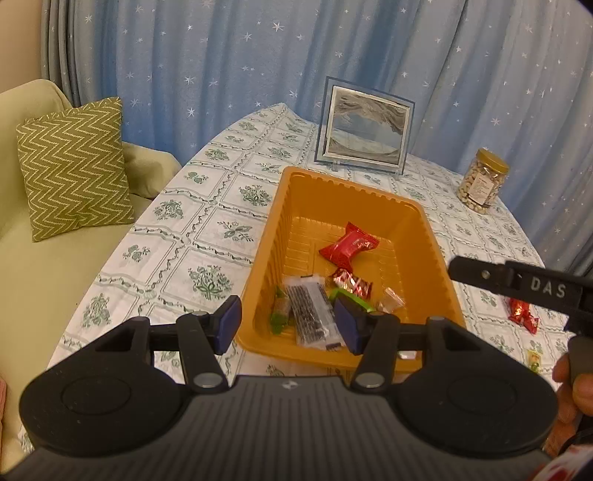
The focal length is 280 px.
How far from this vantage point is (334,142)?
1.680 feet

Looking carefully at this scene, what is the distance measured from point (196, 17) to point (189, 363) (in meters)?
0.887

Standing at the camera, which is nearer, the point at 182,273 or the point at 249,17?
the point at 182,273

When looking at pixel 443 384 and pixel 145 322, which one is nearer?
pixel 443 384

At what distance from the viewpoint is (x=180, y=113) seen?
818 millimetres

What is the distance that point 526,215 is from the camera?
0.793m

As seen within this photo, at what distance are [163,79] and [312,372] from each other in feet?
3.214

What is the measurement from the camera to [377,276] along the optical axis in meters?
0.337

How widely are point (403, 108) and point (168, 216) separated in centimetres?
50.5

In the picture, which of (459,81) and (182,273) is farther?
(459,81)

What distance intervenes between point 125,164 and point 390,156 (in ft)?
2.585

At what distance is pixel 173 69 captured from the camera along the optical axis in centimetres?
74.2

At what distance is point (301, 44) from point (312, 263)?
2.107 ft

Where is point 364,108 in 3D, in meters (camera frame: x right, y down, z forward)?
(0.150, -0.251, 0.497)

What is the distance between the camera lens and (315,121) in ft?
2.516

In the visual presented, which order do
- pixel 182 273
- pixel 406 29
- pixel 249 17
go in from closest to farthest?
1. pixel 182 273
2. pixel 406 29
3. pixel 249 17

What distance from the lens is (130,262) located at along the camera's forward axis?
0.274 meters

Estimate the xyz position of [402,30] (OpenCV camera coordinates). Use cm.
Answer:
(31.7, -57.2, 57.2)

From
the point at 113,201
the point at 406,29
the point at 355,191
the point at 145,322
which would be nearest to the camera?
the point at 145,322

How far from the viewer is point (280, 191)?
0.323m

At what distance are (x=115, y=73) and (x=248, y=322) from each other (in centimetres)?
105.7

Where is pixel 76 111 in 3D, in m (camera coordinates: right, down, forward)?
(-0.659, -0.379, 0.599)

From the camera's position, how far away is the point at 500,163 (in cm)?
49.1
